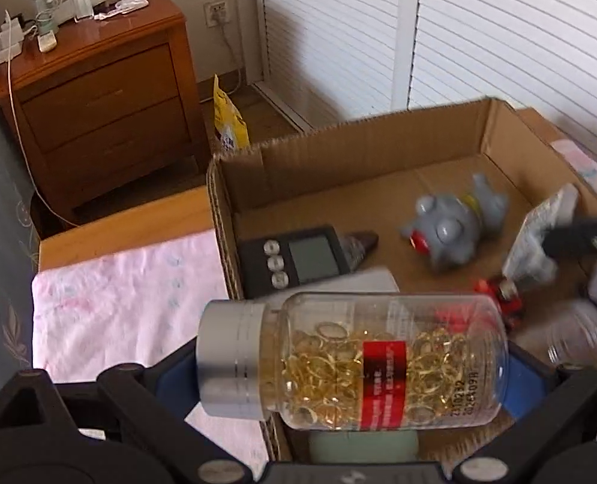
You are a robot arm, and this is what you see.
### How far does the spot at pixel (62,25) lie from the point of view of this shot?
Approx. 95.9 cm.

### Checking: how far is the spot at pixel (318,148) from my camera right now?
Approx. 34.4 cm.

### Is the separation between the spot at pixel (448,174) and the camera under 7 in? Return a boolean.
False

